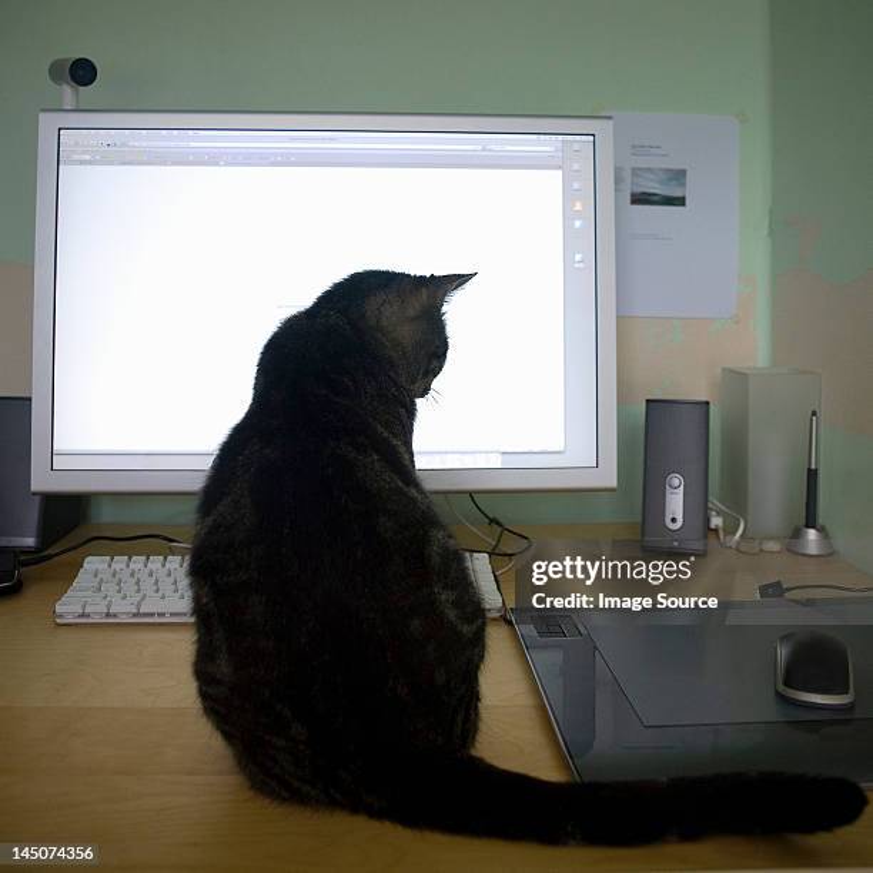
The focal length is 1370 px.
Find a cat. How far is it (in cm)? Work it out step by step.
Position in the image: (391, 608)
Endpoints: (248, 408), (568, 842)
Size in pixels = √((568 − 248)² + (842 − 408)²) = 539 px
Physical size ≈ 42.0 cm
Distance = focal length × physical size ÷ size in pixels = 1370 × 42.0 ÷ 539 = 106.8 cm
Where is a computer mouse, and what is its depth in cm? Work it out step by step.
Position in the image: (813, 669)
Endpoints: (779, 638), (852, 703)
Size in pixels = √((852 − 779)² + (703 − 638)²) = 98 px
Physical size ≈ 8.6 cm
Distance = focal length × physical size ÷ size in pixels = 1370 × 8.6 ÷ 98 = 120.2 cm
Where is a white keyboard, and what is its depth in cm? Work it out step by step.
Position in the image: (174, 591)
Endpoints: (54, 608), (495, 582)
Size in pixels = √((495 − 54)² + (608 − 582)²) = 442 px
Physical size ≈ 45.9 cm
Distance = focal length × physical size ÷ size in pixels = 1370 × 45.9 ÷ 442 = 142.3 cm
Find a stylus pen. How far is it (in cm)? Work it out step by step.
Position in the image: (812, 472)
Endpoints: (812, 527), (813, 410)
Size in pixels = √((813 − 812)² + (527 − 410)²) = 117 px
Physical size ≈ 13.9 cm
Distance = focal length × physical size ÷ size in pixels = 1370 × 13.9 ÷ 117 = 162.8 cm
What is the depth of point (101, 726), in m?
1.181
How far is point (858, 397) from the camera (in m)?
1.514
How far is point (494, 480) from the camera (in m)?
1.551
